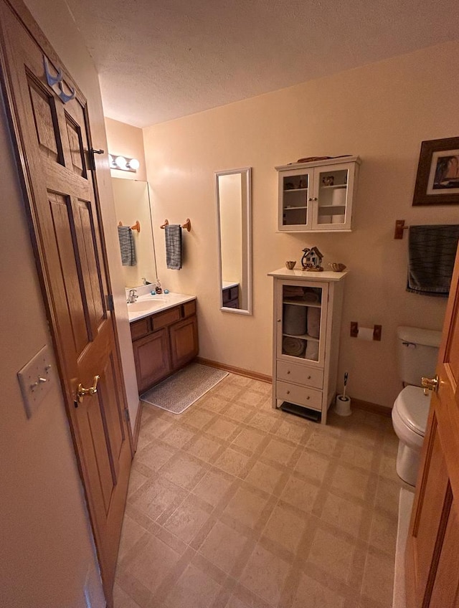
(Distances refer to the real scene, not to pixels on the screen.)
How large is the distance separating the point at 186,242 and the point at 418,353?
2.25 meters

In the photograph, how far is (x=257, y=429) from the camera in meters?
2.21

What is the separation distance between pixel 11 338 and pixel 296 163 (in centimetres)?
203

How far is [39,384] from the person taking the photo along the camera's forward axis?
78 cm

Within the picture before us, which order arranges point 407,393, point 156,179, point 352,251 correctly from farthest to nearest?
1. point 156,179
2. point 352,251
3. point 407,393

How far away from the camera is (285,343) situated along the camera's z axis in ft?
7.63

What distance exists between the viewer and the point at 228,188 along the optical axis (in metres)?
2.61

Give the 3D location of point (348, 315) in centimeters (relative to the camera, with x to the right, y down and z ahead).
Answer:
(95, 9, 229)

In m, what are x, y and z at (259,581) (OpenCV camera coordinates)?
(0.13, 1.23, 1.27)

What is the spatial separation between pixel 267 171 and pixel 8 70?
1.94 m

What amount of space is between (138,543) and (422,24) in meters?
3.02

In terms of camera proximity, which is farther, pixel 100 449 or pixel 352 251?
pixel 352 251

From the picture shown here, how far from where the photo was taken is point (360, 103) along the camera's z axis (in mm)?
1935

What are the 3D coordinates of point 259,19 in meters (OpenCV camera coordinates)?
(0.15, -1.42, 1.42)

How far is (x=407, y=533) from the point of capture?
1402mm

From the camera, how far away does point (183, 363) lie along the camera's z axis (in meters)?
3.07

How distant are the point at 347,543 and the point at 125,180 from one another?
320 centimetres

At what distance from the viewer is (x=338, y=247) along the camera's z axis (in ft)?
7.25

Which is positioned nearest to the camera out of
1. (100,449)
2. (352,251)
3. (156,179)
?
(100,449)

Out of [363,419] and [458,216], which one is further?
[363,419]

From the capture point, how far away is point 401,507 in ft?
5.15

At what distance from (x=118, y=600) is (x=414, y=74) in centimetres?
315

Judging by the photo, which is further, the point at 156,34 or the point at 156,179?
the point at 156,179
